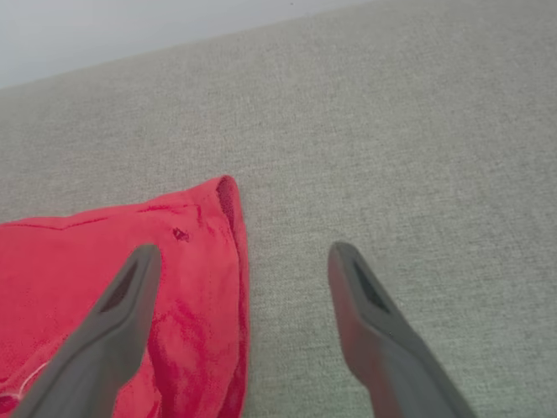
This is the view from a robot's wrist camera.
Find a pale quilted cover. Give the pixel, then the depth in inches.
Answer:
Pale quilted cover not visible.
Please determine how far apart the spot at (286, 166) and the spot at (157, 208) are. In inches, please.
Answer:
3.0 in.
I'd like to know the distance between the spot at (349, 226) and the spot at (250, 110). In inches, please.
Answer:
4.4 in.
